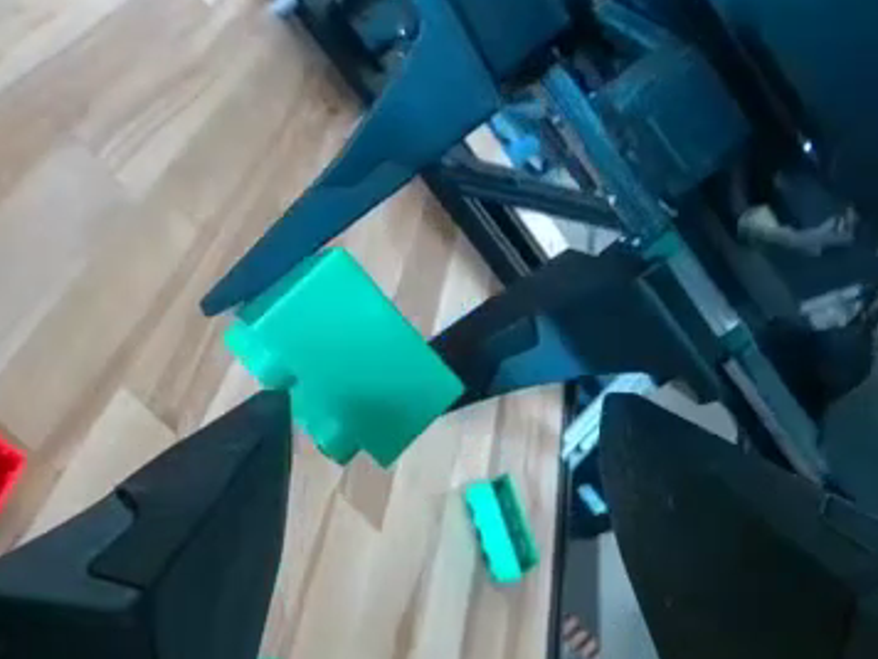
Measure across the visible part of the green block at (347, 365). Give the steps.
Actual span: about 4.3 cm
Edges: (276, 287), (413, 438)
Span in pixels = sqrt((413 - 276)^2 + (438 - 287)^2) = 204 px
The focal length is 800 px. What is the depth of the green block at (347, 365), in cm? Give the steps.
Depth = focal length * actual span / span in pixels = 800 * 4.3 / 204 = 16.9 cm
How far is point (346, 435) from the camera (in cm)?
16.7
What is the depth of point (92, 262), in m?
0.360
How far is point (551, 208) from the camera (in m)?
0.656
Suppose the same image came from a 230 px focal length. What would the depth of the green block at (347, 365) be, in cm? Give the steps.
Depth = focal length * actual span / span in pixels = 230 * 4.3 / 204 = 4.8 cm
